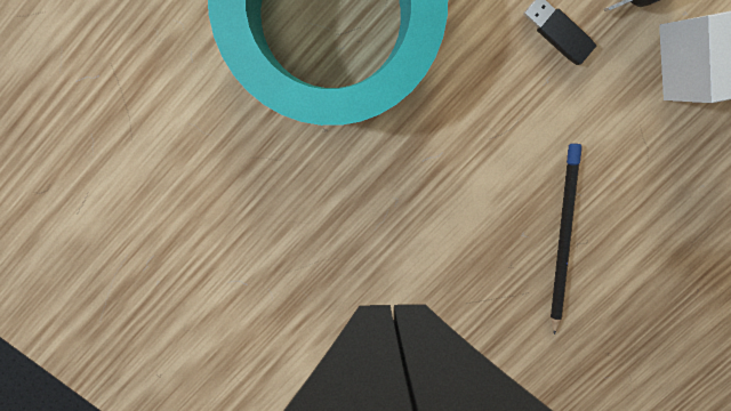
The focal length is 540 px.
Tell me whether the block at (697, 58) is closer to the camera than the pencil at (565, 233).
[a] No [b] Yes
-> b
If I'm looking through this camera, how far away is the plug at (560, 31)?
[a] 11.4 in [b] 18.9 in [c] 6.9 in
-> a
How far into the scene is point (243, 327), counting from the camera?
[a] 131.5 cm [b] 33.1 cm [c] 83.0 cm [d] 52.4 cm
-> b
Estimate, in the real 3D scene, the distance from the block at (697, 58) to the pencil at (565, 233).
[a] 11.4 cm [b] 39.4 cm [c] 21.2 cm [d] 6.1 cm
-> a
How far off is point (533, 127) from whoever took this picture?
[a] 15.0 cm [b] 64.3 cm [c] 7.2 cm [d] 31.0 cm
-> d
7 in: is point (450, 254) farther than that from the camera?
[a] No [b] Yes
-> b
